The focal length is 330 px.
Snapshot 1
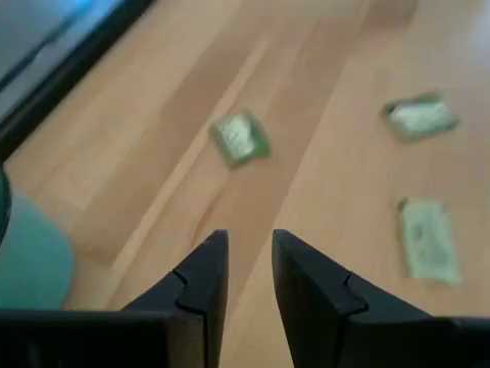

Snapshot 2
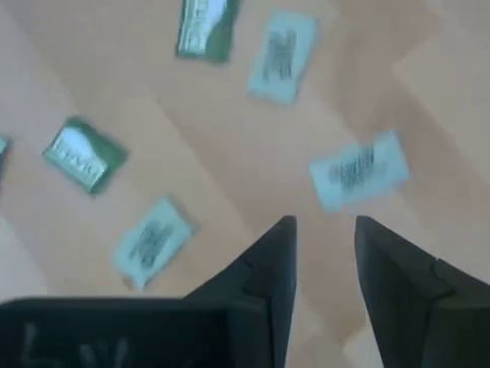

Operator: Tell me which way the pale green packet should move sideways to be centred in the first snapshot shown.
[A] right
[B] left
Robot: B
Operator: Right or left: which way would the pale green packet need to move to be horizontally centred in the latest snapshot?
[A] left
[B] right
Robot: B
